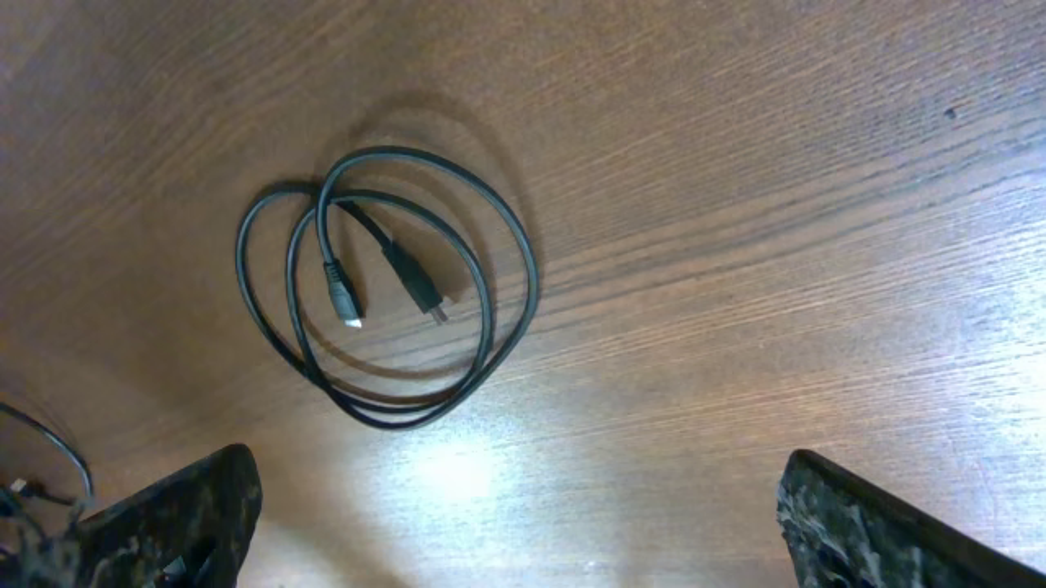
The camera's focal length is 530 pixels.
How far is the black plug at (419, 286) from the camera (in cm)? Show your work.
True span ~ 5.5 cm
Endpoints: (390, 242), (444, 322)
Apparent span = sqrt((444 - 390)**2 + (322 - 242)**2) = 97 px
Distance from the camera = focal length * true span / apparent span = 530 * 5.5 / 97 = 30.1 cm
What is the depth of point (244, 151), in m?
0.300
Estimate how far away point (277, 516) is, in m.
0.466
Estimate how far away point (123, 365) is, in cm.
44.2
